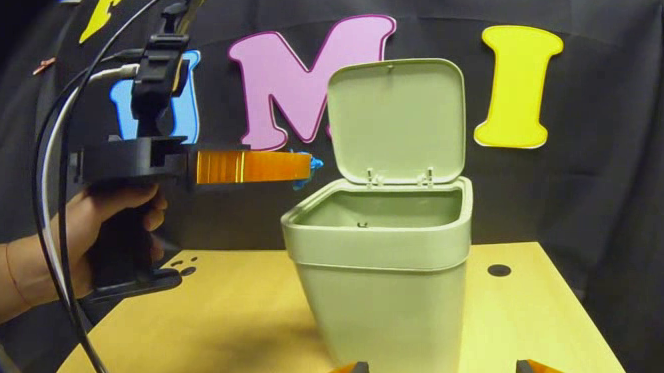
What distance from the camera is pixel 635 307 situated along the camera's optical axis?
1.445 feet

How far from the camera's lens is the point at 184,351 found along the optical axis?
50.7 centimetres

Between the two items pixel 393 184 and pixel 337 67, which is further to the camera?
pixel 337 67

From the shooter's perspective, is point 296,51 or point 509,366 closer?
point 509,366

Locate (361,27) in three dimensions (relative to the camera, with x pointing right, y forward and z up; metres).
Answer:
(0.028, 0.556, 0.349)

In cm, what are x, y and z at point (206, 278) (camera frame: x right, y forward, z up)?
(-36.1, 80.9, -25.8)

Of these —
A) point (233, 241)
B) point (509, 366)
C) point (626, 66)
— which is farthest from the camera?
point (233, 241)

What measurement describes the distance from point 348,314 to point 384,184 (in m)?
0.228

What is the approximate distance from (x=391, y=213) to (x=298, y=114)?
32.3cm

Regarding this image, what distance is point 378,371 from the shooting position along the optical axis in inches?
13.34

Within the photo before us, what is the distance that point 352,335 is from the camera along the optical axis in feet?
1.084

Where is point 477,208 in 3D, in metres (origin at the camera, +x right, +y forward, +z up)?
(0.321, 0.664, -0.051)

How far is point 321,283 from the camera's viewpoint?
31.8cm

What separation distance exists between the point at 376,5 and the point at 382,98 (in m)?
0.283

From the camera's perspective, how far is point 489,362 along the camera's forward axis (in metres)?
0.350

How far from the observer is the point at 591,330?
33.4 cm

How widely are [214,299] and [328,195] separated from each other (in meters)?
0.465

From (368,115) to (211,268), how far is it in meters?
0.690

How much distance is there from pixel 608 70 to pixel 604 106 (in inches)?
3.67

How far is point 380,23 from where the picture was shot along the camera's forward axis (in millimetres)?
543

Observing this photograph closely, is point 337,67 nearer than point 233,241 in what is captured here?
Yes

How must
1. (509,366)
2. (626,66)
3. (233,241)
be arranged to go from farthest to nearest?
(233,241) > (626,66) > (509,366)

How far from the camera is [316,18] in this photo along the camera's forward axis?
1.870 ft
